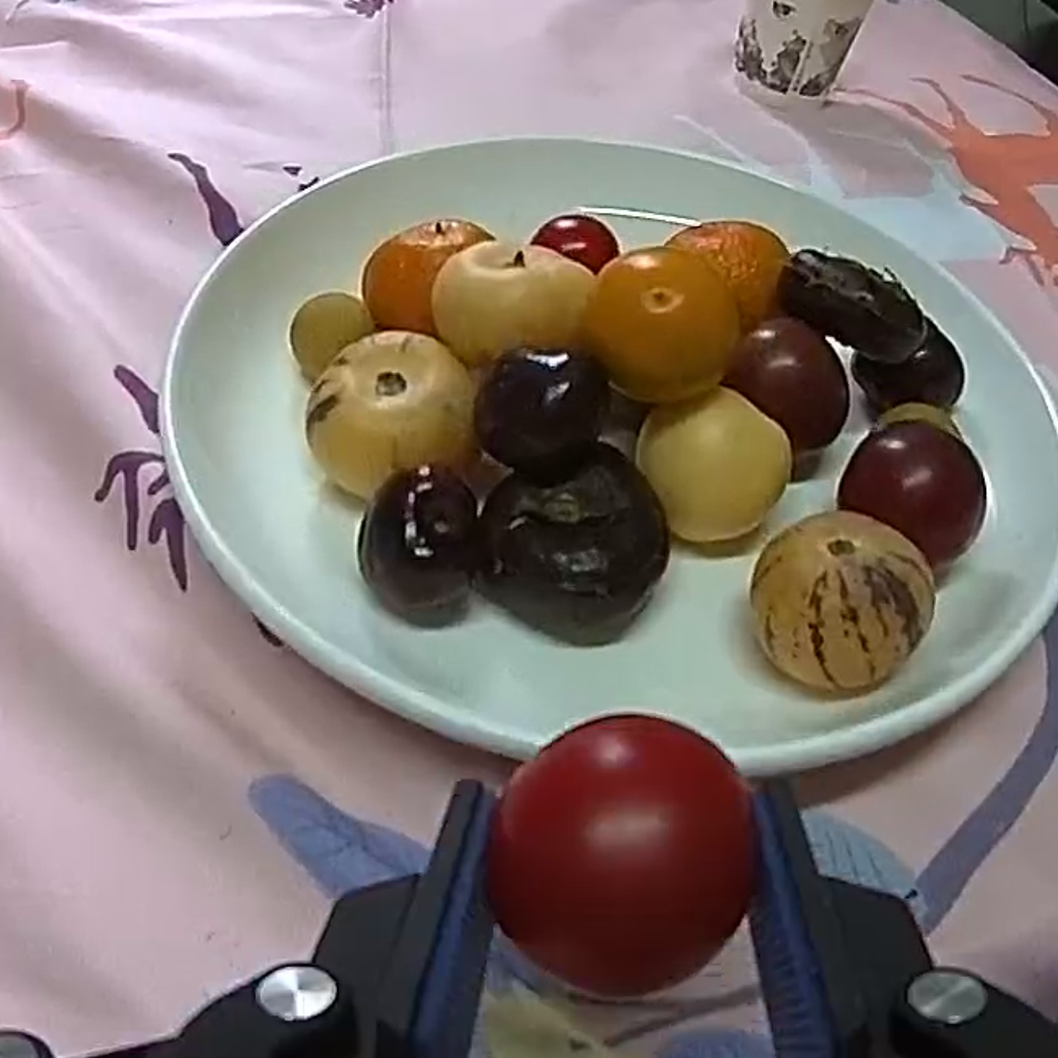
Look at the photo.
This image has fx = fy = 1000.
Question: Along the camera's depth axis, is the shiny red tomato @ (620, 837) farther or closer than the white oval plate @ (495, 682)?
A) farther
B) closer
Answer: B

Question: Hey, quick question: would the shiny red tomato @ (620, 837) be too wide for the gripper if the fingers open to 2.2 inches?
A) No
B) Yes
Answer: A

